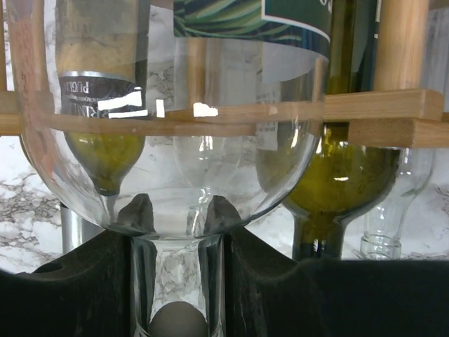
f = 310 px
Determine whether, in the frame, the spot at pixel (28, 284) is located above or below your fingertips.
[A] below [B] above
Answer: A
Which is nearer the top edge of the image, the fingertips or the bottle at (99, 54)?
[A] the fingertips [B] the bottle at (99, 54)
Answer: B
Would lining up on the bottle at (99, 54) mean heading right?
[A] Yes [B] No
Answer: B
